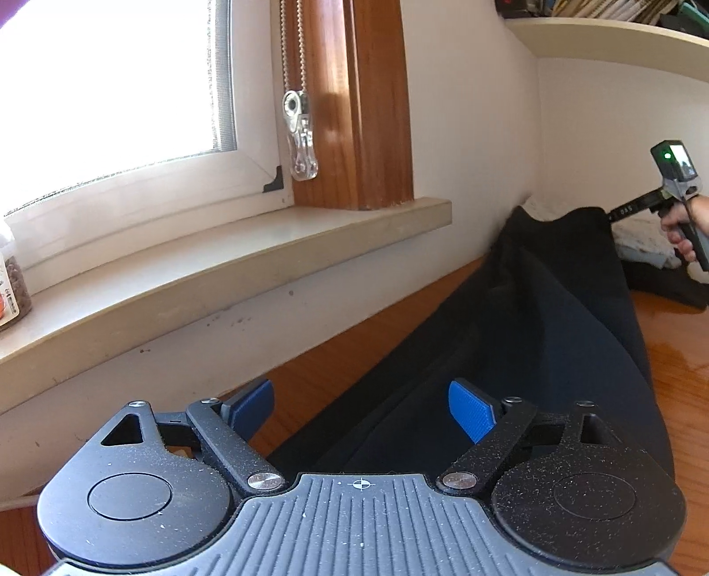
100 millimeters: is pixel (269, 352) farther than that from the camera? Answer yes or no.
yes
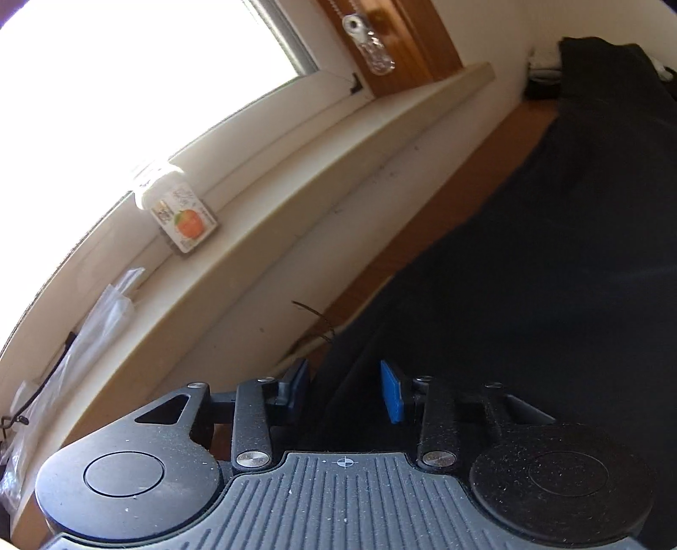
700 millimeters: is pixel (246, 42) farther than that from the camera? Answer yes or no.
no
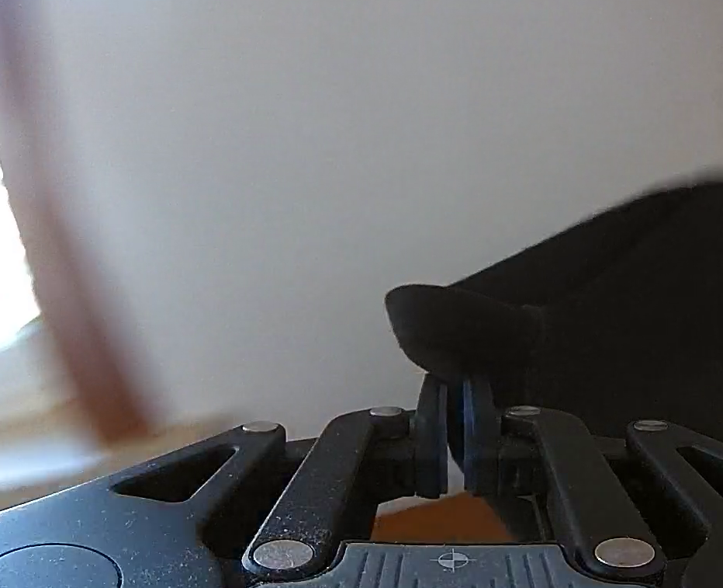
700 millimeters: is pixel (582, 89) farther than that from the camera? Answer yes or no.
no
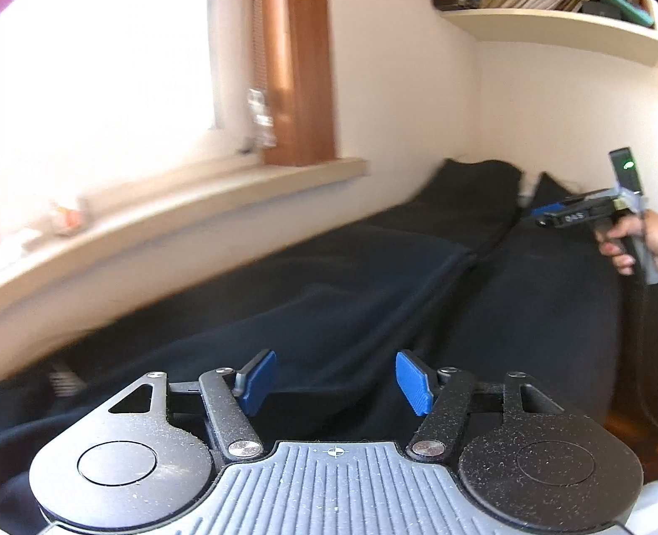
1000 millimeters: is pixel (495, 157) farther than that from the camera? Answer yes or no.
no
